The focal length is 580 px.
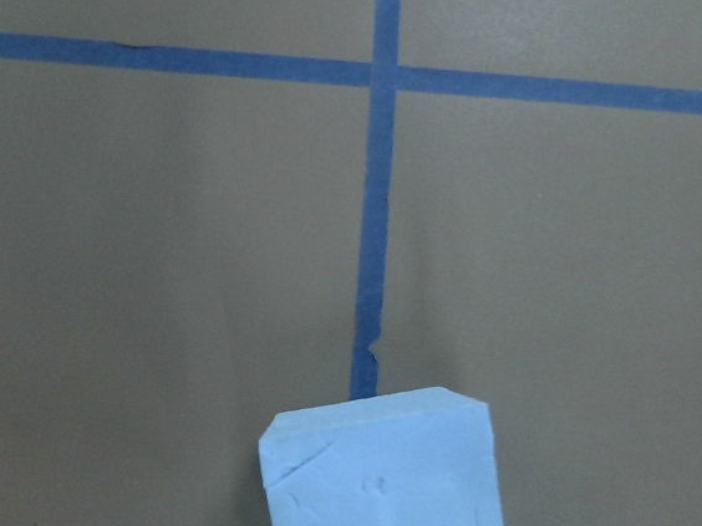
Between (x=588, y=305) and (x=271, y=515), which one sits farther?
(x=588, y=305)

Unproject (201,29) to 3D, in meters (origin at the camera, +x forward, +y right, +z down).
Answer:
(0.218, -0.057, -0.088)

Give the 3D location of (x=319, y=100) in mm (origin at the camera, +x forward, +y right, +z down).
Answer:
(217, -12, -61)

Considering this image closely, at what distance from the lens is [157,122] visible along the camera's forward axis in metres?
0.21

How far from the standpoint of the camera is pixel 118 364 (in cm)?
20.3

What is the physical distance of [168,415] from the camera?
0.20 metres

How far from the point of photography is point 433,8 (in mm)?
223

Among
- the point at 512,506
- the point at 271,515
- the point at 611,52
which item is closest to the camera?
the point at 271,515

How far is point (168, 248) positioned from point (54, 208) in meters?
0.04

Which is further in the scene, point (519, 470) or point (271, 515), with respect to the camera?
point (519, 470)

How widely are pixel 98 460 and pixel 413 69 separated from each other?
0.594 feet

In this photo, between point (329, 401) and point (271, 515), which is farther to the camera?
point (329, 401)

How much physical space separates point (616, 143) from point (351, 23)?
0.11m

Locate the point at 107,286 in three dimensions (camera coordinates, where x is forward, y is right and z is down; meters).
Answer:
(0.205, -0.086, 0.008)

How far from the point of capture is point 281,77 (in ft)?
0.71

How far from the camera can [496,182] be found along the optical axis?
21.7cm

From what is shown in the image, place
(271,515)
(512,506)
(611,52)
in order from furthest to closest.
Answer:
(611,52) → (512,506) → (271,515)

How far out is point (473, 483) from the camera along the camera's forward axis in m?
0.14

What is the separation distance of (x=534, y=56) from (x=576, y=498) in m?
0.17

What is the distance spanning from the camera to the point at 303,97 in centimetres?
21.7

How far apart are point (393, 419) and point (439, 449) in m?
0.01

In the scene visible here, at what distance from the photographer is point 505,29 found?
0.734ft
